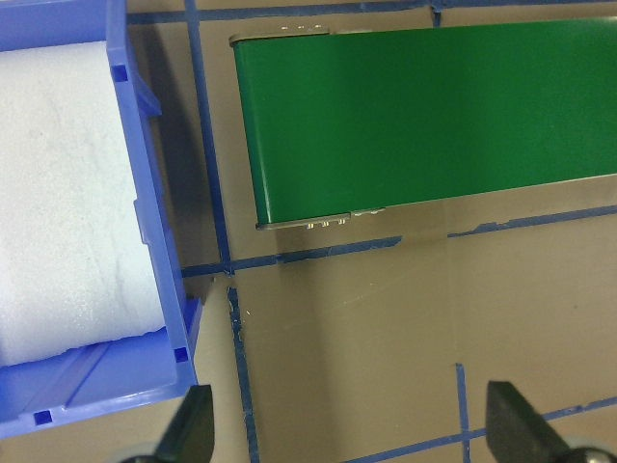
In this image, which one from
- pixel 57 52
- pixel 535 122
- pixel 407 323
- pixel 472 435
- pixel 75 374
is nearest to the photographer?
pixel 75 374

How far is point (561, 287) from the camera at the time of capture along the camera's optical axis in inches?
20.48

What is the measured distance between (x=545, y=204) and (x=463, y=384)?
22.4cm

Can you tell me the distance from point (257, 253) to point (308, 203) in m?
0.095

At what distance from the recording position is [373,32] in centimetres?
37.7

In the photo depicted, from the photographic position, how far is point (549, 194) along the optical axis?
1.639 feet

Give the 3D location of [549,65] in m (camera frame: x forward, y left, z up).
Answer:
(0.403, -0.210, 0.151)

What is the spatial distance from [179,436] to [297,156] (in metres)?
0.285

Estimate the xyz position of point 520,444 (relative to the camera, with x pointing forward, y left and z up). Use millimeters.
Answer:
(118, -54, -56)

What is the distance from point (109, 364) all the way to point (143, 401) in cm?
7.5

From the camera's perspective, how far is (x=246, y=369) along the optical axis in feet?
1.518

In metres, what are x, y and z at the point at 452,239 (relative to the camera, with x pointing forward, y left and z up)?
(0.485, -0.147, -0.007)

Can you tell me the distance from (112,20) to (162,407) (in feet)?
1.157

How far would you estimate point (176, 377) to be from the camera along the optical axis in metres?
0.310

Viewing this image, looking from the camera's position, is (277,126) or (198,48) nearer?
(277,126)

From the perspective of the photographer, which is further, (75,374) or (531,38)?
(531,38)

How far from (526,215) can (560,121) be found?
0.120 meters

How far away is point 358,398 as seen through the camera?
0.491 m

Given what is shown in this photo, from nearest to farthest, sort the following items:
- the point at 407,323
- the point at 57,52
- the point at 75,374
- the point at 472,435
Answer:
the point at 75,374 → the point at 57,52 → the point at 407,323 → the point at 472,435

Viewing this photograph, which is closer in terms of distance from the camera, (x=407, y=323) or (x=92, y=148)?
(x=92, y=148)

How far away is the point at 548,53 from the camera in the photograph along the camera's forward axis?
15.81 inches

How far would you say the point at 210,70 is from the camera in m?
0.416

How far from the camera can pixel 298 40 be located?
14.43 inches
